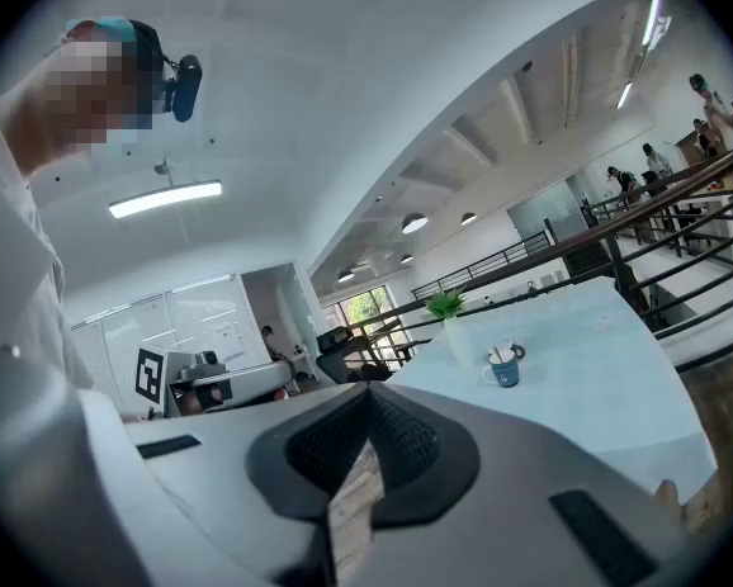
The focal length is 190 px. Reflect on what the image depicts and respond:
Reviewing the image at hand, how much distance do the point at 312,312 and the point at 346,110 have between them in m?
2.765

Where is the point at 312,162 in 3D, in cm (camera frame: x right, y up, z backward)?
(-74.9, 178.9, -223.7)

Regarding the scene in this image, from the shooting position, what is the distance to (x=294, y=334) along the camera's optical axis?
388.5 cm

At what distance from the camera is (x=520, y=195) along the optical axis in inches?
149.03

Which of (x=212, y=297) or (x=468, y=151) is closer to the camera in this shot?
(x=212, y=297)

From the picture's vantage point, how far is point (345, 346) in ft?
5.593

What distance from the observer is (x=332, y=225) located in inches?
89.28

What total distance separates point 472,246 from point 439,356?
207.99 inches

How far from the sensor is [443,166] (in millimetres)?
3748

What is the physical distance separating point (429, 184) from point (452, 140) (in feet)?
4.179

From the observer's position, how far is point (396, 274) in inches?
240.06

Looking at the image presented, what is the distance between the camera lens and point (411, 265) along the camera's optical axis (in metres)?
6.176

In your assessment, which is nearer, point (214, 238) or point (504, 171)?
point (214, 238)

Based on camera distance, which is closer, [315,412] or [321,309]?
[315,412]

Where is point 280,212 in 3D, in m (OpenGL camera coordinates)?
(-1.474, 1.379, -2.940)

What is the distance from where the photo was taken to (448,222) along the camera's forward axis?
17.687 feet

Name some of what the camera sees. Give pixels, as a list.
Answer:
- spoon (496, 351)

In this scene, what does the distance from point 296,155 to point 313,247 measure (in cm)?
139.6
